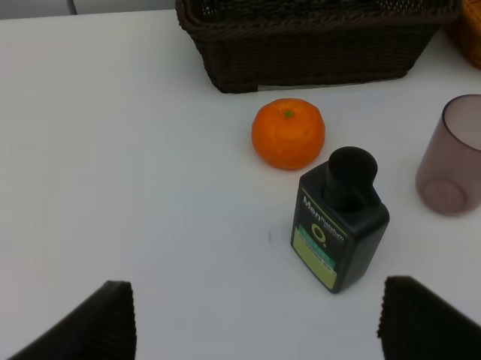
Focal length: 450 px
### If the arm must grab whichever item is horizontally nearer the left edge of the image, which does it take, the mauve cup or the black rectangular pump bottle seen at (341, 217)?
The black rectangular pump bottle.

### Suppose the mauve cup stays put and the gripper edges left from the camera's view. Does the gap between them shrink?
No.

### Which side of the black rectangular pump bottle seen at (341, 217) is its near side to the gripper, left or right, as the camera sees it?
Left.

